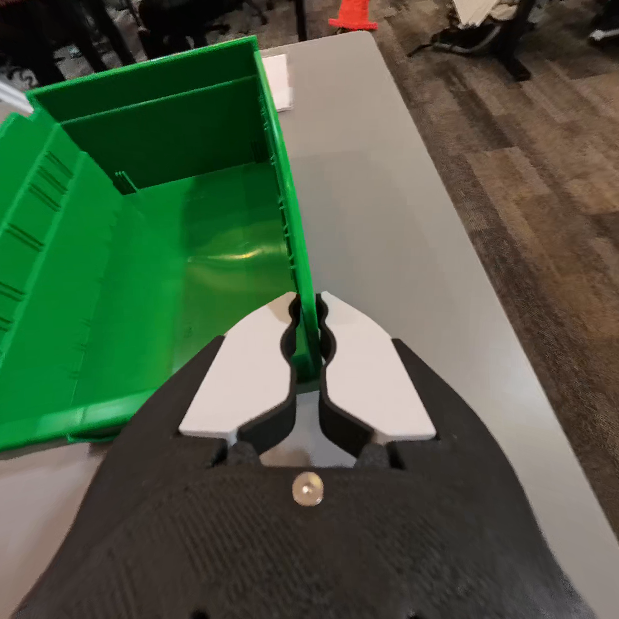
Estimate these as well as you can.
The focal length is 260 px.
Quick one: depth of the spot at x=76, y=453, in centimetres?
18.1 centimetres from the camera.
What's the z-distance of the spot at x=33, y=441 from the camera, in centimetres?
13.1 centimetres, roughly.
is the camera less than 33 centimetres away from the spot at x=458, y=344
yes
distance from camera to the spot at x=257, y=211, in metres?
That's 0.267 metres.
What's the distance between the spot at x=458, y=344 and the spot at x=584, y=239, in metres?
approx 1.284 metres
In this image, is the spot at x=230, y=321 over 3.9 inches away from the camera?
yes
